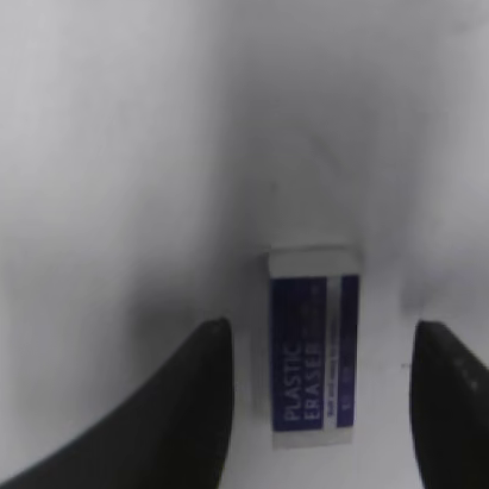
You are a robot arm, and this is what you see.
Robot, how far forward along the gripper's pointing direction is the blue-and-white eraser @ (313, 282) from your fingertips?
0.8 cm.
